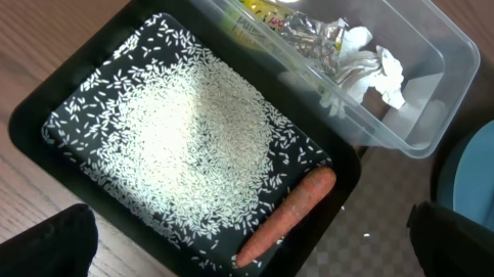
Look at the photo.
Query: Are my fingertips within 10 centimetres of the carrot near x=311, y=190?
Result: No.
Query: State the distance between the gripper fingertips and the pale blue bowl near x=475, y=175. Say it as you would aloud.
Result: Forty-one centimetres.
